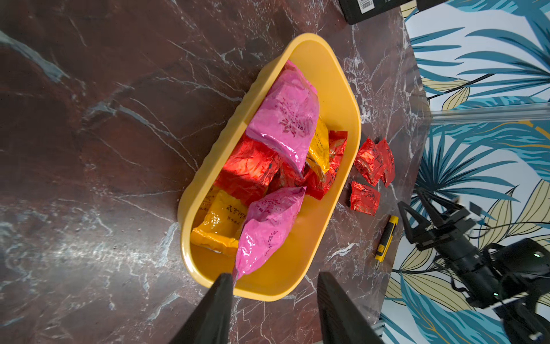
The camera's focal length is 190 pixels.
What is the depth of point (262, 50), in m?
0.228
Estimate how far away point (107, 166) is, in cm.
15.4
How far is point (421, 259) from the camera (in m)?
0.653
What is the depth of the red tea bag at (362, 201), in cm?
36.5
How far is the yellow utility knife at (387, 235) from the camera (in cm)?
50.3
